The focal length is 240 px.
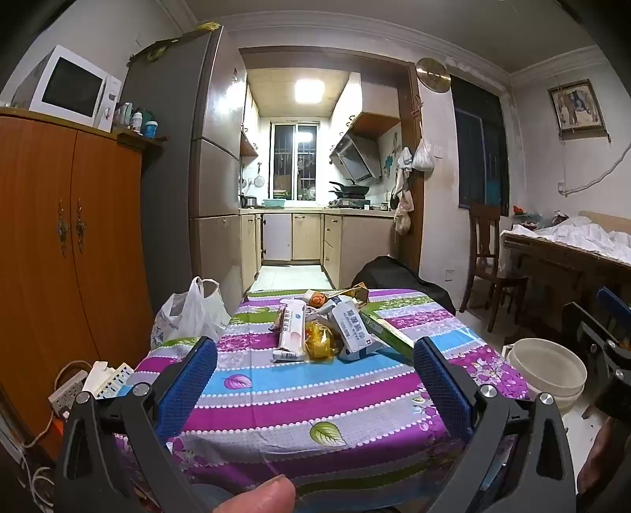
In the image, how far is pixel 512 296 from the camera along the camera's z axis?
1.538m

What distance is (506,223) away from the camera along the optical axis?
1734mm

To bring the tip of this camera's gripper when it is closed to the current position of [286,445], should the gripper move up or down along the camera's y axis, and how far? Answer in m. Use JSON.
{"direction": "down", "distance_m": 0.176}

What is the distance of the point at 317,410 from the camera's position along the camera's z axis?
29.5cm

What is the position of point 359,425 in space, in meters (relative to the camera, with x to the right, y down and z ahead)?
(0.058, 0.203, 0.264)

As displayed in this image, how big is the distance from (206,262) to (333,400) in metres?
0.894

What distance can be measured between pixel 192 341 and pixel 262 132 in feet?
12.285

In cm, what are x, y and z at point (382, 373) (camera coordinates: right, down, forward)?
(11.4, 17.4, 37.2)

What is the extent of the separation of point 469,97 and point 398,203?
4.582 feet

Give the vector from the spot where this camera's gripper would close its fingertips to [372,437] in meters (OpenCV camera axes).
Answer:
(0.072, 0.174, 0.114)

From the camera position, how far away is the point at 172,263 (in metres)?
0.937

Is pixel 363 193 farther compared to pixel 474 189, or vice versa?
pixel 363 193

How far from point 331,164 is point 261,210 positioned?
4.962ft

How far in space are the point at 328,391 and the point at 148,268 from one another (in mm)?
998

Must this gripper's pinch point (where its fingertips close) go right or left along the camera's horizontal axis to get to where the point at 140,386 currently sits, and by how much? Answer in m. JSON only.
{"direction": "left", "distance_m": 0.063}

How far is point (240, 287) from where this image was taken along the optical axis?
1.523 meters

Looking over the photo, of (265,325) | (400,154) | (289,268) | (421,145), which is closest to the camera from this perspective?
(265,325)

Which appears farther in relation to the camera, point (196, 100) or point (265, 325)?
point (196, 100)

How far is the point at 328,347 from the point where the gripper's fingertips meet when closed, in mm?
302

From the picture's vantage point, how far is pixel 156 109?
776 mm

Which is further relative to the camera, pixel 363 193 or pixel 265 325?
pixel 363 193

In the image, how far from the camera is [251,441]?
0.772 ft

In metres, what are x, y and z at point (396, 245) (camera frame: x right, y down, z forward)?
(0.694, -0.207, 1.968)

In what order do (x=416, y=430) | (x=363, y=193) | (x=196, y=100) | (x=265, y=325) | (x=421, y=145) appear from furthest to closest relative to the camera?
(x=363, y=193)
(x=421, y=145)
(x=196, y=100)
(x=265, y=325)
(x=416, y=430)

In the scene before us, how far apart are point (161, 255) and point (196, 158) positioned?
452 mm

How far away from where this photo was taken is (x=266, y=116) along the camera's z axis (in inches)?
126.89

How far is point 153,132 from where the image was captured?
0.730 metres
